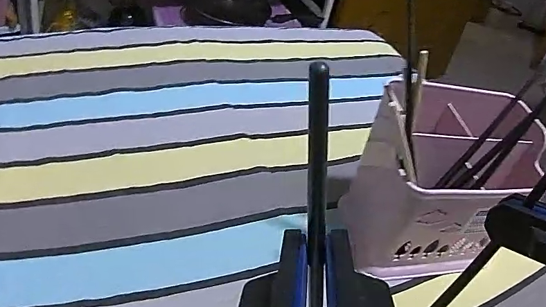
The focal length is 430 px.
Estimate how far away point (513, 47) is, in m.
3.168
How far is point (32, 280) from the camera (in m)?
0.257
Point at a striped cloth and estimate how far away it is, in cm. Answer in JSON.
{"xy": [55, 198], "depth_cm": 31.9}
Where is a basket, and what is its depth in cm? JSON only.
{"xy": [406, 229], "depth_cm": 31.6}
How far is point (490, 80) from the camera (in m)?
2.488
